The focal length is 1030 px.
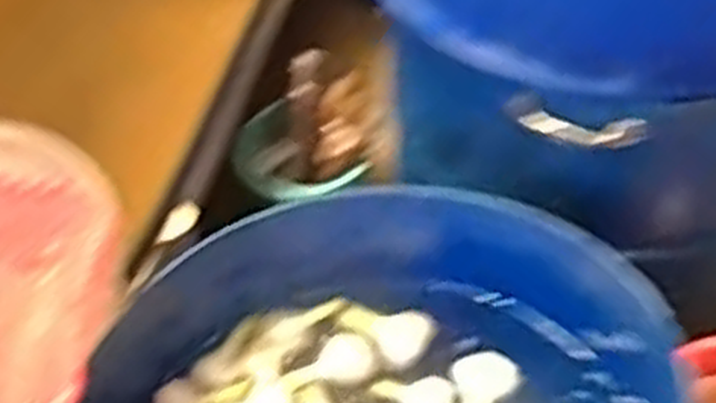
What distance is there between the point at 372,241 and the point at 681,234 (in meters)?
0.350

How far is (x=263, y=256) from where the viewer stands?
115.9 centimetres

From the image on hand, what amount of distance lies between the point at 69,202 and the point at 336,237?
0.344 metres

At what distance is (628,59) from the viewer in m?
1.040

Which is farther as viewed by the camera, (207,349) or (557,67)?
(207,349)

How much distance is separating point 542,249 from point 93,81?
1282 mm

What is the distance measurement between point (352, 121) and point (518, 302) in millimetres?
497

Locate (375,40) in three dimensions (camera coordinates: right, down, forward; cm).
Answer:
(2.7, -24.9, 158.2)

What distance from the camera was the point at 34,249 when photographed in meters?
0.937

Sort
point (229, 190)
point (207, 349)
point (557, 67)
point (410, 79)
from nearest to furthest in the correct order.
point (557, 67) → point (207, 349) → point (410, 79) → point (229, 190)

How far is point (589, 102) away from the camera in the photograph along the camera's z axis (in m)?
1.103

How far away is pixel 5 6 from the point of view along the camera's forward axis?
6.654ft

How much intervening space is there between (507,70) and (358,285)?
303 millimetres

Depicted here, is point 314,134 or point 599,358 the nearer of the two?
point 599,358

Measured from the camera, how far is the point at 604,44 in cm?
103.0

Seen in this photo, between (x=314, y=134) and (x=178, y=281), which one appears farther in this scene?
(x=314, y=134)

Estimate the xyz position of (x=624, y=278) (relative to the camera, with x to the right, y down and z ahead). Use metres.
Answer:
(0.261, 0.074, 1.045)

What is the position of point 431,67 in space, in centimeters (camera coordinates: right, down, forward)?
(10.1, -18.5, 142.5)

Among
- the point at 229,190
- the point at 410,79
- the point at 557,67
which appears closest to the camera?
the point at 557,67

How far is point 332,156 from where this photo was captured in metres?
1.558

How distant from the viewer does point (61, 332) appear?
81.9 centimetres

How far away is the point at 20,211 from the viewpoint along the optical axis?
36.59 inches

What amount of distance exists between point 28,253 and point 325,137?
2.286 ft
